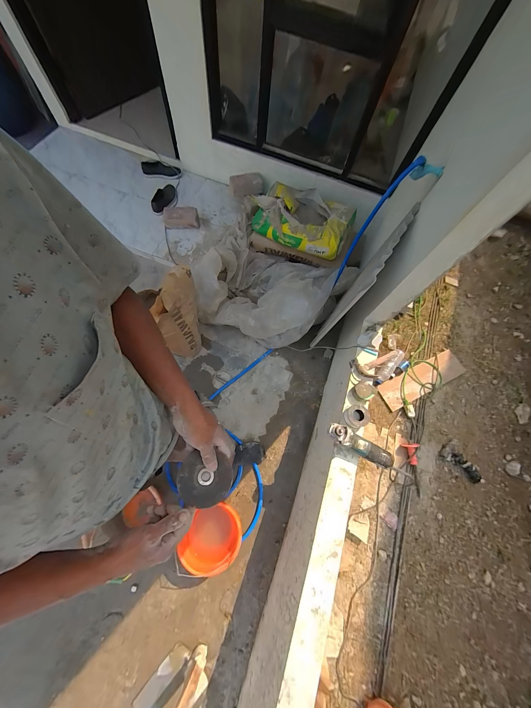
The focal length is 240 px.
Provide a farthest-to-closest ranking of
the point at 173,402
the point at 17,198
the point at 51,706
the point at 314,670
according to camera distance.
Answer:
the point at 51,706 > the point at 314,670 > the point at 173,402 > the point at 17,198

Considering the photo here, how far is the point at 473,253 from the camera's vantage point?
5.558 feet

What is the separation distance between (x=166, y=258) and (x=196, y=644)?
184.0 cm

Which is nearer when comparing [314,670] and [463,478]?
[314,670]

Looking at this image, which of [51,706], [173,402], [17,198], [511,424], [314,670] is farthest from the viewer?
[511,424]

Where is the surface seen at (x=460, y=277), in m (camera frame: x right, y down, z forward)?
(1.355, -0.532, 1.652)

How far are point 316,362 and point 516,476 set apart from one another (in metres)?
1.126

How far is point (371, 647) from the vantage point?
0.926 m

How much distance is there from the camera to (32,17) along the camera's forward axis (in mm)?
1378

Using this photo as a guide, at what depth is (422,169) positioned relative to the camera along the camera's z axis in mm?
822

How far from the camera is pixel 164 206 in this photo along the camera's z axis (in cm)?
149.6

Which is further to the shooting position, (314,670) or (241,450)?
(241,450)

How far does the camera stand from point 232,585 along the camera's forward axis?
1.011 meters

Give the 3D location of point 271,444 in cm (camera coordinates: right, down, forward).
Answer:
(3.1, 46.1, 120.7)

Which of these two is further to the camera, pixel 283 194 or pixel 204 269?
pixel 283 194

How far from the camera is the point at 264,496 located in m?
1.133

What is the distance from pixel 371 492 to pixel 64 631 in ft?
4.479

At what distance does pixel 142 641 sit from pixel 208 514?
0.465 metres

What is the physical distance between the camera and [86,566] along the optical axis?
1.052 feet

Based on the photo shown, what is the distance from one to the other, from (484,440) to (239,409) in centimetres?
131.4

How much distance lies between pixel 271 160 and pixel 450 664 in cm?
254.8

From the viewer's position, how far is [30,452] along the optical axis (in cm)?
18.8

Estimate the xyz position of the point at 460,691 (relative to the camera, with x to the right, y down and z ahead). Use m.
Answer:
(0.734, 1.272, 0.892)
